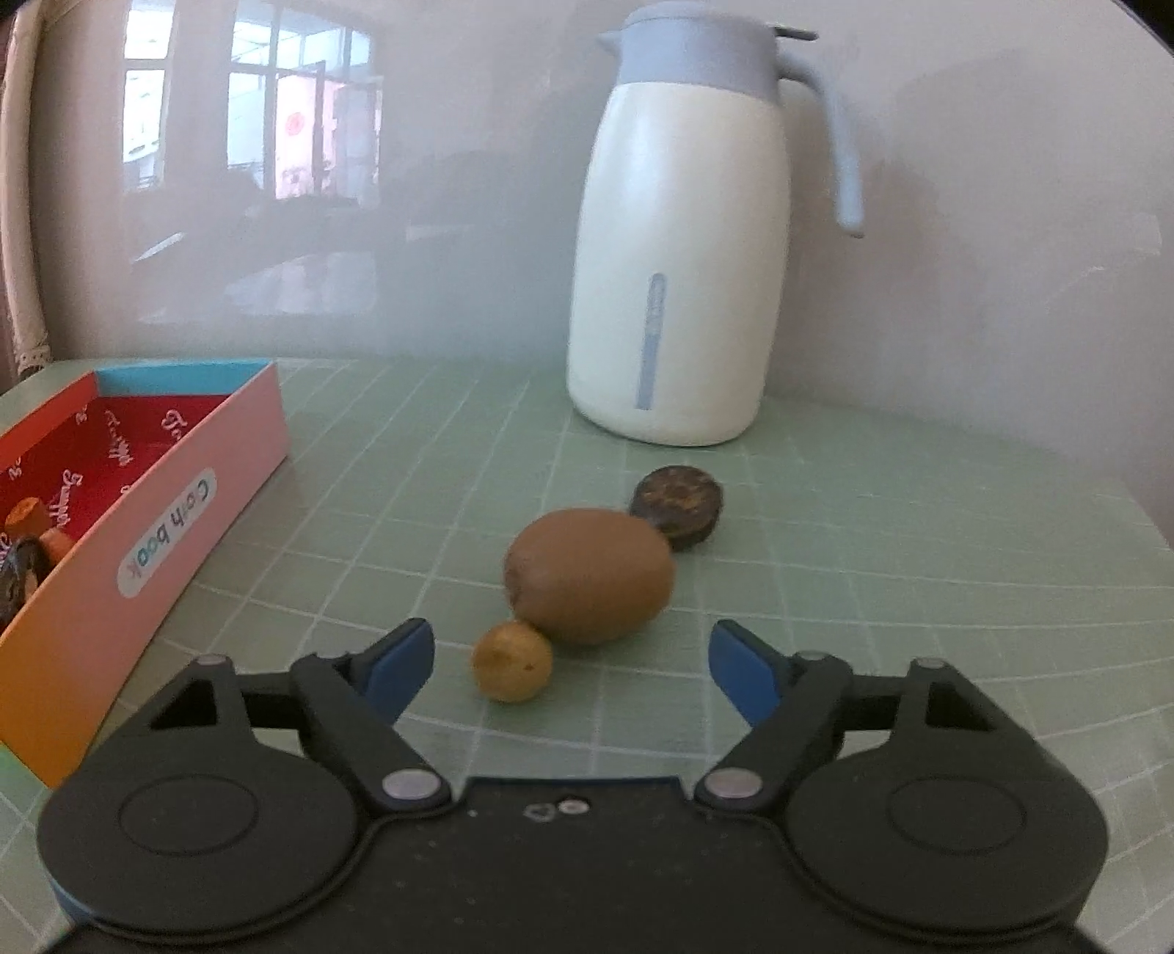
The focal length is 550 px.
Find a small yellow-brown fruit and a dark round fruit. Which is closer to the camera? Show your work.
Small yellow-brown fruit: pixel (512, 661), depth ≈ 15.7 cm
Dark round fruit: pixel (677, 507), depth ≈ 23.1 cm
Compare the depths: 15.7 < 23.1
Answer: small yellow-brown fruit
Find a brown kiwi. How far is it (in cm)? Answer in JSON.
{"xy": [589, 577], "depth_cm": 17.4}
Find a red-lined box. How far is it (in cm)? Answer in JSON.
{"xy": [199, 470], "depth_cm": 20.1}
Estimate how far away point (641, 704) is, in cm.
17.2
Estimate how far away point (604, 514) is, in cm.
18.9
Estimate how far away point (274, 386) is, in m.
0.261
